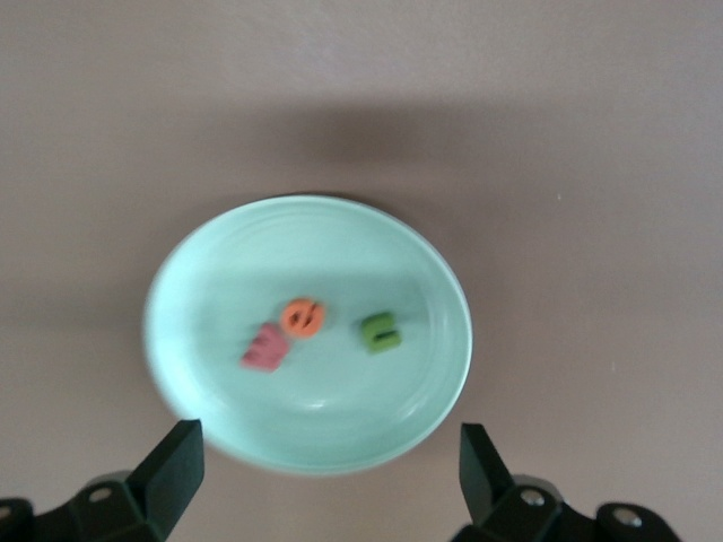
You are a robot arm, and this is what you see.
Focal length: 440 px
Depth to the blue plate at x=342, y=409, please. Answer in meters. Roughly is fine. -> About 0.31 meters from the camera.
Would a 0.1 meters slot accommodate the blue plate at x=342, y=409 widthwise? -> no
